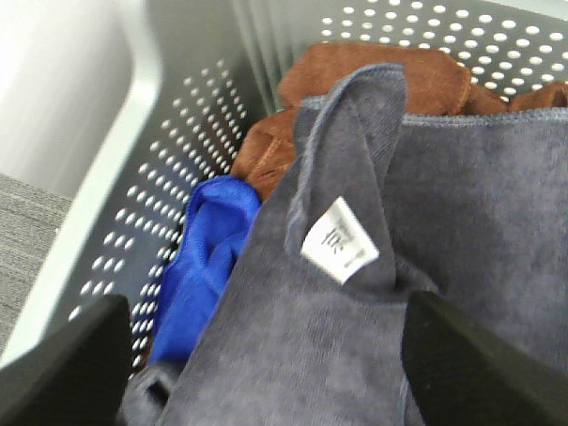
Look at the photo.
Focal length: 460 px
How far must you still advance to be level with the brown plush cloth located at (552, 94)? ~129 mm
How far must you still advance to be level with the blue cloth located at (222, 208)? ~142 mm
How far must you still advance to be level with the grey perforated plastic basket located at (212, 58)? ~122 mm
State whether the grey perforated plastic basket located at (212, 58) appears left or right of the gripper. Left
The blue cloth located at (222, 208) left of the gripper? Yes
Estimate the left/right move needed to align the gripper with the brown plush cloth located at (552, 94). 142 mm right
